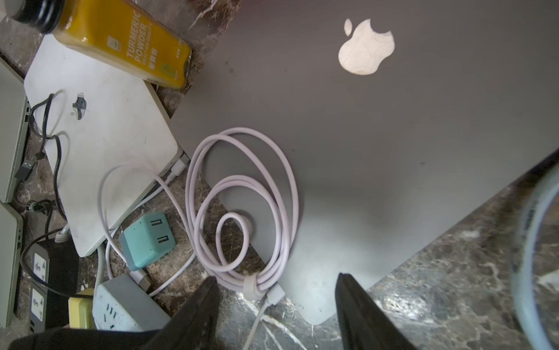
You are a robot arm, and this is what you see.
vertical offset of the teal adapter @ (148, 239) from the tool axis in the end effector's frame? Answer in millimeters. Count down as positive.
51
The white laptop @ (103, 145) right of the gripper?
No.
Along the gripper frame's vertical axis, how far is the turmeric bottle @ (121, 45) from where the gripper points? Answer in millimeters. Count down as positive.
-102
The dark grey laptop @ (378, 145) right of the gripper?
Yes.
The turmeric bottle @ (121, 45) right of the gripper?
No.
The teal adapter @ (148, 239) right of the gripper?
No.
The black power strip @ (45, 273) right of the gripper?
No.
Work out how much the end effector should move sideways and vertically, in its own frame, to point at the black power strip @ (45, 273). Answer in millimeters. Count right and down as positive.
-315, 141
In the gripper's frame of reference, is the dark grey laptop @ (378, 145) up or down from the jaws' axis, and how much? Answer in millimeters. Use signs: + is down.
-48
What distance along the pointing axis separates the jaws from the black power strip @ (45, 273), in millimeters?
115
